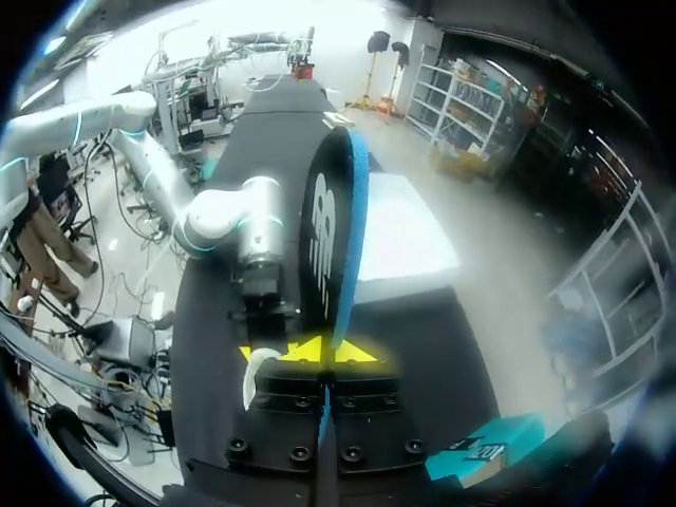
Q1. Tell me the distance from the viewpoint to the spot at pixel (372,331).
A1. 18 in

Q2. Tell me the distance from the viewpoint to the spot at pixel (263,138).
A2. 38 in

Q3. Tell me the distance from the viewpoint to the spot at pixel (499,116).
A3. 73 in

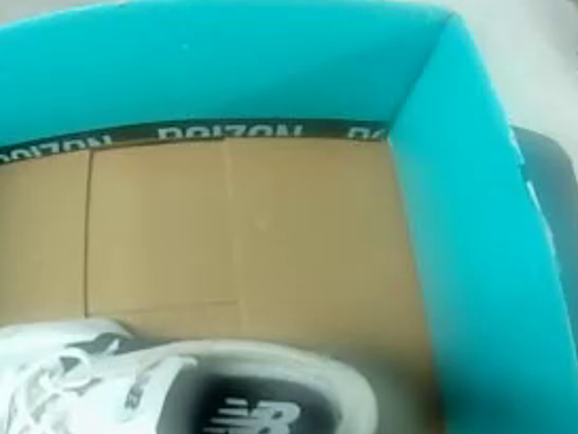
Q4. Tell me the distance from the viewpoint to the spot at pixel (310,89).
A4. 13 in

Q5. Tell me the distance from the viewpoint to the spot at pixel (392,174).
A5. 15 in

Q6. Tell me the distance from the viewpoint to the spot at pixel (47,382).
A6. 8 in

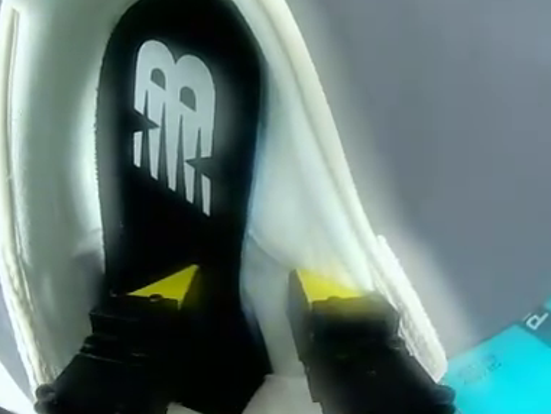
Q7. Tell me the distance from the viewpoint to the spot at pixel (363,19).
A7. 5 in

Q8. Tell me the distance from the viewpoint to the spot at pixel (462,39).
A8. 5 in

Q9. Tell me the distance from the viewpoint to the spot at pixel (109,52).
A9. 3 in

